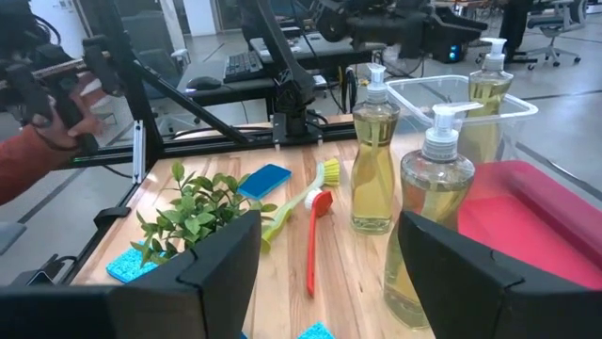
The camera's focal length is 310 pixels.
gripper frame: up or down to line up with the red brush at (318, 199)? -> Down.
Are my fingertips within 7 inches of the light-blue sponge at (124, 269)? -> No.
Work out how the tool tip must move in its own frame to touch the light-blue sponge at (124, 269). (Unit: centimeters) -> 27 centimeters left, then 24 centimeters down, then 27 centimeters forward.
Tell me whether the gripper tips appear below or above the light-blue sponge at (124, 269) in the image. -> Above.
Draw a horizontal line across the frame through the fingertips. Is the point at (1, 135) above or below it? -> Above.
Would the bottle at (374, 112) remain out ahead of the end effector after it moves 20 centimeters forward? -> Yes.
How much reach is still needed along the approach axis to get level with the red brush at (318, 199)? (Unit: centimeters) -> 38 centimeters.
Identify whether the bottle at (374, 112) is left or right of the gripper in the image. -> Right.
